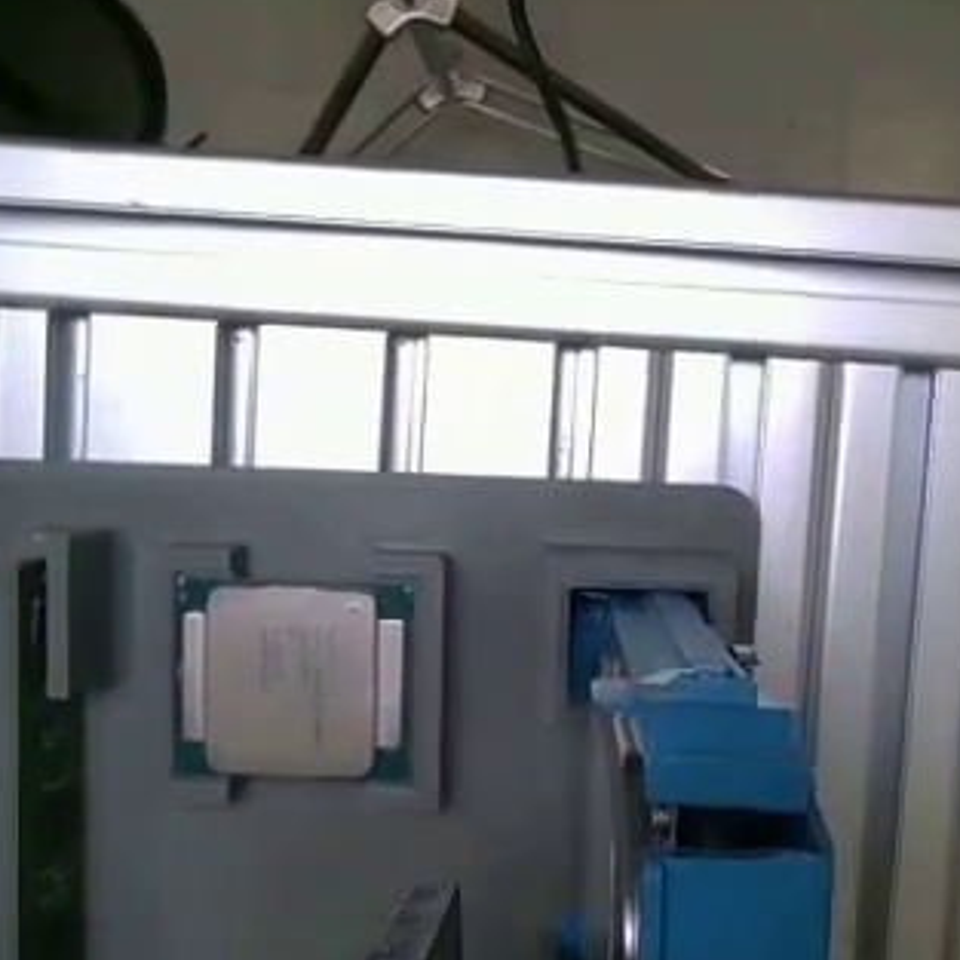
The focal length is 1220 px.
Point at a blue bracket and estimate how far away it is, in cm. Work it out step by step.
Location: (737, 887)
Edges: (642, 851), (821, 821)
Size in pixels = sqrt((821 - 642)**2 + (851 - 821)**2) = 181 px
Real size ~ 2.0 cm
Distance = focal length * real size / size in pixels = 1220 * 2.0 / 181 = 13.5 cm
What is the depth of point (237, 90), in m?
1.04
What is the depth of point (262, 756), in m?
0.27
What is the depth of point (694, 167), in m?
0.88
